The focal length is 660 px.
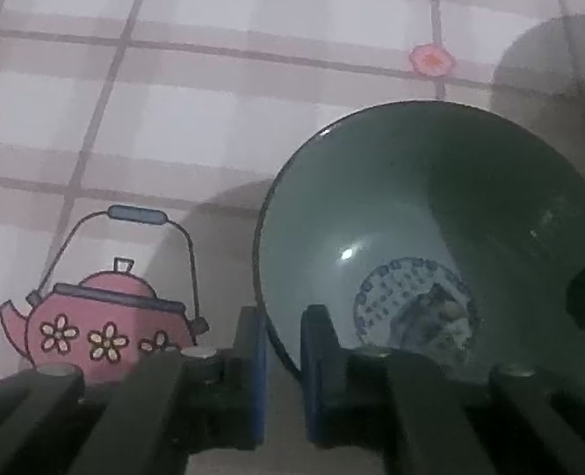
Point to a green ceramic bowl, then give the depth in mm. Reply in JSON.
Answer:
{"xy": [417, 219], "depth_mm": 211}

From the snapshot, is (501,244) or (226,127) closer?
(501,244)

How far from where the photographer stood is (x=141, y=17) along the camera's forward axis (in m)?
0.29

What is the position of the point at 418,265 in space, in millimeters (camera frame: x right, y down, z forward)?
(41, 9, 210)

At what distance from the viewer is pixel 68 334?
0.738 feet

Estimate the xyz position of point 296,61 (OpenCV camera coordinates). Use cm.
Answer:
(0.2, -7.9, 28.7)

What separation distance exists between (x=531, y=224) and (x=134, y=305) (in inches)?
5.52

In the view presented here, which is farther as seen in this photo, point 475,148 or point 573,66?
point 573,66

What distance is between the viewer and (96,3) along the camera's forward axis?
0.30 meters

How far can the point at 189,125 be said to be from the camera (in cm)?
26.8

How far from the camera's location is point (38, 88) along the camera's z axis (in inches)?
10.68

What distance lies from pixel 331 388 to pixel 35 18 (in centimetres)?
26.2

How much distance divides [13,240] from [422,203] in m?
0.15

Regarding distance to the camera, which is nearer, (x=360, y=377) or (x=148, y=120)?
(x=360, y=377)

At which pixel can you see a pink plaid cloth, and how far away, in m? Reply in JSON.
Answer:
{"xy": [185, 62], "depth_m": 0.283}

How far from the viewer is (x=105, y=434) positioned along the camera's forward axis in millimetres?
78

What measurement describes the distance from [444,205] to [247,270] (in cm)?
7.6

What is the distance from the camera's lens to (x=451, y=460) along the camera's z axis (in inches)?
2.83

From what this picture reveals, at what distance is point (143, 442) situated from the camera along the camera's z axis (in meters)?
0.08
